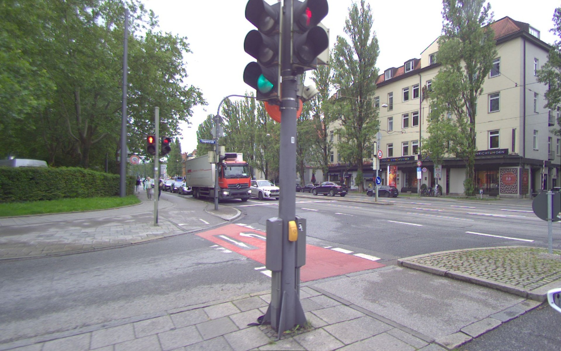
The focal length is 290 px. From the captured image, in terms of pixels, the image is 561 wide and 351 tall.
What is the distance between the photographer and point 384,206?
16661 millimetres

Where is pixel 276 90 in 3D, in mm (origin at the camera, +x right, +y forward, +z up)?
(-56, 2825, 819)

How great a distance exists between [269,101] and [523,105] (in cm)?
4235

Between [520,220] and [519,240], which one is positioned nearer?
[519,240]

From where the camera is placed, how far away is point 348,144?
149ft

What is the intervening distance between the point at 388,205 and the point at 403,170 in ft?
108

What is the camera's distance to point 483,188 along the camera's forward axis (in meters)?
35.7

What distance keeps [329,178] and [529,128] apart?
34601 millimetres

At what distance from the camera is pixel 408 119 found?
1773 inches

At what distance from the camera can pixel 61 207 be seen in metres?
11.8

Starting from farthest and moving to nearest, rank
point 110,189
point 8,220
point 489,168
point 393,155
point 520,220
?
point 393,155, point 489,168, point 110,189, point 520,220, point 8,220

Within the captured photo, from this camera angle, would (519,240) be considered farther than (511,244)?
Yes

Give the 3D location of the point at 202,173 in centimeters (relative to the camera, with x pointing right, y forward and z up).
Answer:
(-670, 2415, 36)

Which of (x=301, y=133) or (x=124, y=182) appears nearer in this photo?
(x=124, y=182)

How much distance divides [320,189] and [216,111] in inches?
810

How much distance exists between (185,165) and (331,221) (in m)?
22.4

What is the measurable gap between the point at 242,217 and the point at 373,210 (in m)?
6.44

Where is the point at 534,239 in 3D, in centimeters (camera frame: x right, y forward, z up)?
(662, 755, -156)

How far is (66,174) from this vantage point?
54.0 feet

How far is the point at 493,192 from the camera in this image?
3455cm

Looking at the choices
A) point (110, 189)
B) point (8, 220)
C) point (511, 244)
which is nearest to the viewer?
point (511, 244)

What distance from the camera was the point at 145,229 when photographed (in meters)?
8.59

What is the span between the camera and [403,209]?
49.1 ft
